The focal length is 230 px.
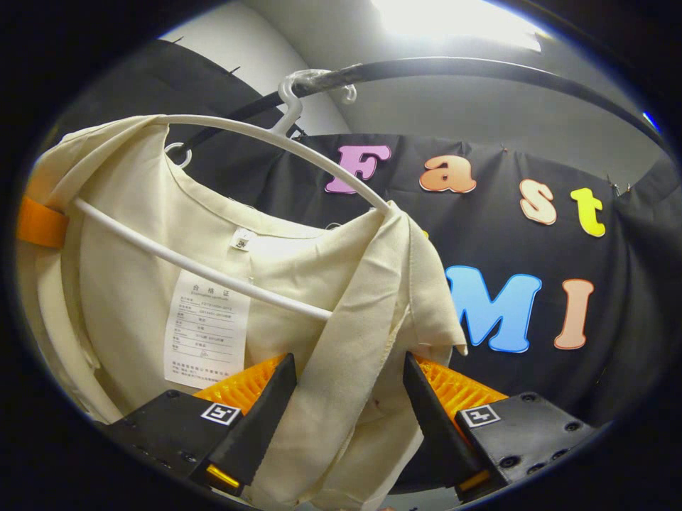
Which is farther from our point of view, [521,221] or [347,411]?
[521,221]

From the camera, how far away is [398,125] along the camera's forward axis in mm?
2199

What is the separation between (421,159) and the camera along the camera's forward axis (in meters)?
0.937

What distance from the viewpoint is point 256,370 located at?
0.116 m

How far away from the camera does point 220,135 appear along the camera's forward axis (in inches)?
42.30

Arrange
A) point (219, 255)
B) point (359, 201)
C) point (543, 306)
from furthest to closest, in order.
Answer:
point (359, 201) > point (543, 306) > point (219, 255)

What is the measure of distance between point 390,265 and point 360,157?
1087 millimetres

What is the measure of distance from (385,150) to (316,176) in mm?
383

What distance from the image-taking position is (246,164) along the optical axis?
1.070 m

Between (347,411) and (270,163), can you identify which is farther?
(270,163)

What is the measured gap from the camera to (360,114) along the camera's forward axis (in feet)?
7.404

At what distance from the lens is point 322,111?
2.182 meters

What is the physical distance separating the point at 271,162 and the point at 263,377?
4.246ft

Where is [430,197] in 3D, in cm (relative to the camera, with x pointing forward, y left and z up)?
(83.8, -35.7, 26.6)

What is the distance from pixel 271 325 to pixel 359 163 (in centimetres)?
106.6

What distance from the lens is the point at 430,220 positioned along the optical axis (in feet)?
2.622

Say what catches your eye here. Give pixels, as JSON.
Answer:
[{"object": "ceiling light", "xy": [452, 17]}, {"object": "paper tag", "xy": [207, 331]}]

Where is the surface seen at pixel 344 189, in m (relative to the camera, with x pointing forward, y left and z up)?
(0.988, -0.012, 0.339)
